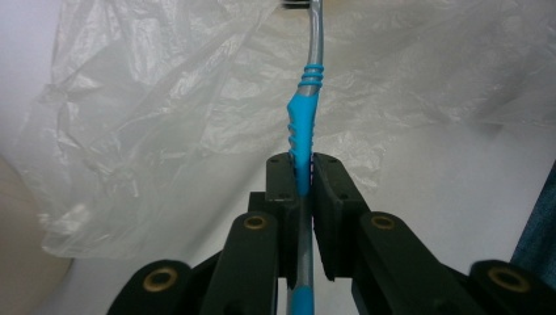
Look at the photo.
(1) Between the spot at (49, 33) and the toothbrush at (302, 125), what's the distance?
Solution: 0.254 m
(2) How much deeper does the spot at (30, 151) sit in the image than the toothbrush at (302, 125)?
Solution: 0.102 m
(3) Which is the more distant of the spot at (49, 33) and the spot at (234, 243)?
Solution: the spot at (49, 33)
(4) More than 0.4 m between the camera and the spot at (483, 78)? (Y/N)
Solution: N
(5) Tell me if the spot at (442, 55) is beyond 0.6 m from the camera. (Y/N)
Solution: N
